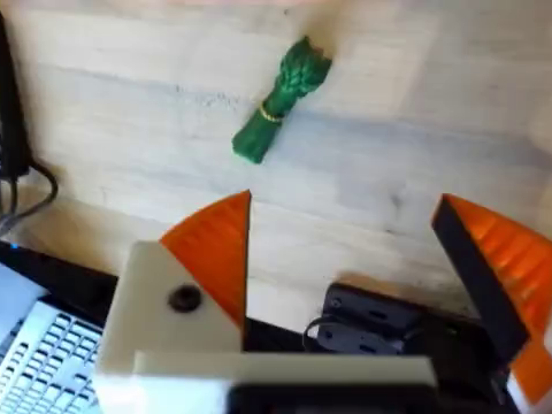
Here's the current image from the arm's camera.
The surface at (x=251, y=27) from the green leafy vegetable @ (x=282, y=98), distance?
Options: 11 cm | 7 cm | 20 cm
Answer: 7 cm
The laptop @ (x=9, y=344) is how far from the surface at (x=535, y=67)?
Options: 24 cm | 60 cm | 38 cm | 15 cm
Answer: 60 cm
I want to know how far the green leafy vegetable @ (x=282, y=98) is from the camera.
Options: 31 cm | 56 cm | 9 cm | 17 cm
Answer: 31 cm
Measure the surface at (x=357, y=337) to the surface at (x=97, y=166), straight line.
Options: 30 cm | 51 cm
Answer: 30 cm
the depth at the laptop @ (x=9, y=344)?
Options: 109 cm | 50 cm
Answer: 50 cm
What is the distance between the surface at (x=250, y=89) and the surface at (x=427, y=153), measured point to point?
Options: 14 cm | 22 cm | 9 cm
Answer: 14 cm
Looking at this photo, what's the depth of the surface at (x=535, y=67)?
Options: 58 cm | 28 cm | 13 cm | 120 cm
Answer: 28 cm
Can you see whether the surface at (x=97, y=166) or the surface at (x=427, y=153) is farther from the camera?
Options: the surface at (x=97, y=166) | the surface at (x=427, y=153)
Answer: the surface at (x=97, y=166)
